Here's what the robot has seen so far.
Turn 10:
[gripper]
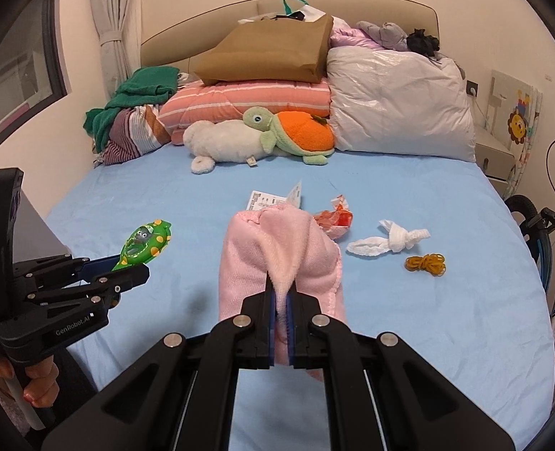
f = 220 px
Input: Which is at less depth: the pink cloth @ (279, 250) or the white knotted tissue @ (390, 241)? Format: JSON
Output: {"estimate": "pink cloth"}
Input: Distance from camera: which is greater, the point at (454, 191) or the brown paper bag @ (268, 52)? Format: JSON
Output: {"estimate": "brown paper bag @ (268, 52)"}
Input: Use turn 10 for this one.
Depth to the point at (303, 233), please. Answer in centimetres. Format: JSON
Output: {"estimate_cm": 11.7}
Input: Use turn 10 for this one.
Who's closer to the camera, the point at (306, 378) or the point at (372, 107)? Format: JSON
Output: {"estimate": "point at (306, 378)"}
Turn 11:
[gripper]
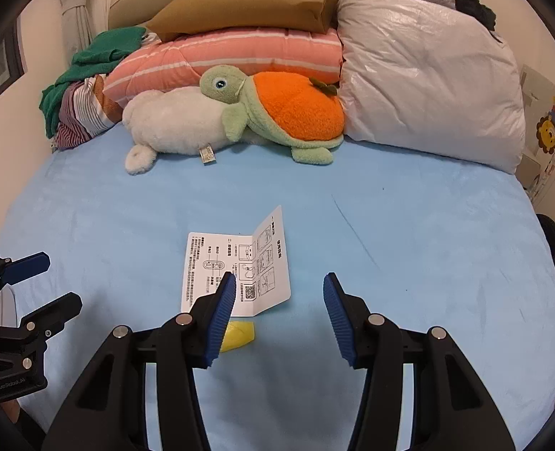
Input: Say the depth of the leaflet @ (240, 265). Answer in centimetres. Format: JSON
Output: {"estimate_cm": 21.6}
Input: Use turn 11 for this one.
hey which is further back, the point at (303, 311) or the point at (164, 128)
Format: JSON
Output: {"estimate": "point at (164, 128)"}
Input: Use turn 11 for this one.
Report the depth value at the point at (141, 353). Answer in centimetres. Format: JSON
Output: {"estimate_cm": 6.3}
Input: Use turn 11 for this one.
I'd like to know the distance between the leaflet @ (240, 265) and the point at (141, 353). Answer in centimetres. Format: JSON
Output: {"estimate_cm": 15.4}
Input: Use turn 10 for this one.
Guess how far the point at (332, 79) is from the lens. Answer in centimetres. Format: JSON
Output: {"estimate_cm": 50.1}
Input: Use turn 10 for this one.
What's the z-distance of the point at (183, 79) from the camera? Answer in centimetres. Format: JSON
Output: {"estimate_cm": 86.6}
